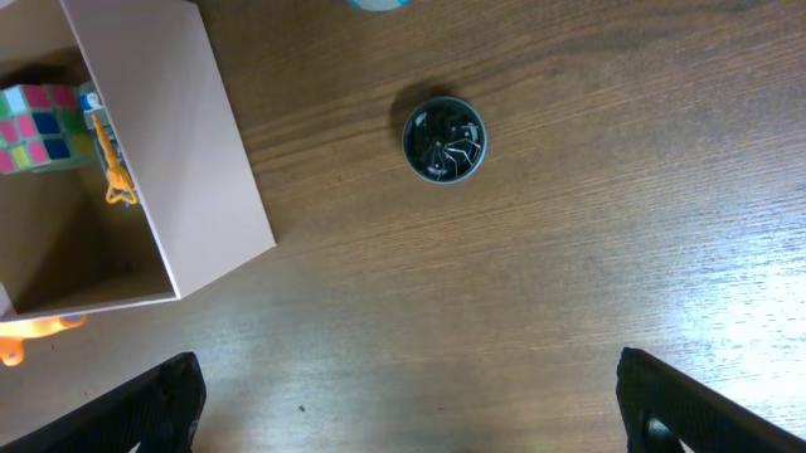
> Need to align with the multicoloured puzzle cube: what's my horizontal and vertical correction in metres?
0.270 left; 0.002 up
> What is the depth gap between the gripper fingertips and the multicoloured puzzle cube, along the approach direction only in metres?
0.232
